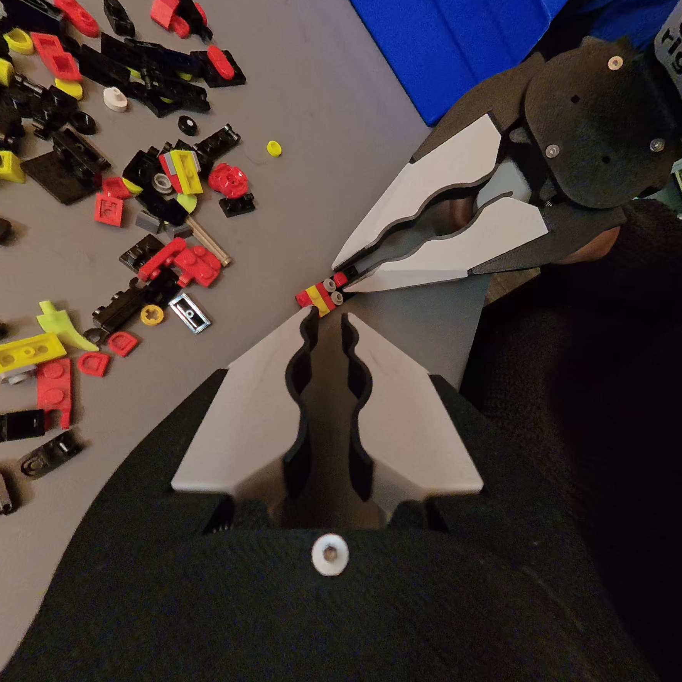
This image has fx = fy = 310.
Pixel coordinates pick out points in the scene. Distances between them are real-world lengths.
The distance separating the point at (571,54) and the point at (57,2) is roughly 8.5 inches.
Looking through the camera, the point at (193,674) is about 1.5 inches away.
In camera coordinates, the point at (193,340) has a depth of 5.0 inches.
